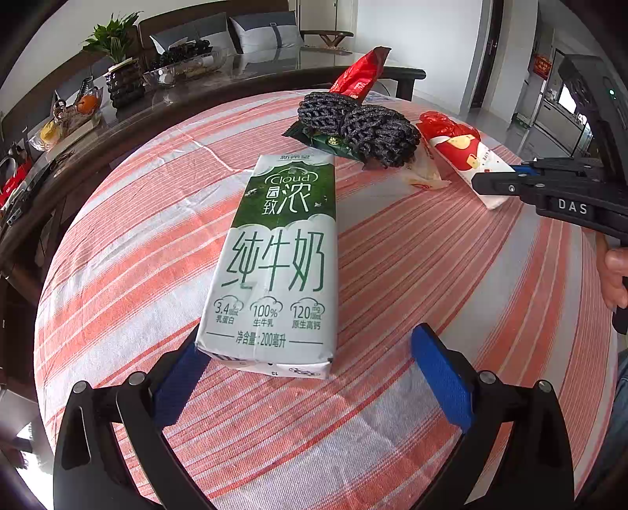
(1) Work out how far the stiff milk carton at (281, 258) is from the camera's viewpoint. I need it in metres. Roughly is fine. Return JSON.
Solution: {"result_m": 0.09}
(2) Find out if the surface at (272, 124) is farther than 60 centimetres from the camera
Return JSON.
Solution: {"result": false}
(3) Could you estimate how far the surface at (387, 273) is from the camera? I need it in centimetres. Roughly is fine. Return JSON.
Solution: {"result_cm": 13}
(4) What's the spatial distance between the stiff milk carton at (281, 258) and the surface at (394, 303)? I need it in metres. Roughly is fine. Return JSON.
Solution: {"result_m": 0.07}
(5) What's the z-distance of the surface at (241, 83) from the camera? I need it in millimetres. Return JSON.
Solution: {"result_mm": 322}
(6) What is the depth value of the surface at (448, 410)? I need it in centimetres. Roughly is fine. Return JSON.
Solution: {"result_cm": 7}
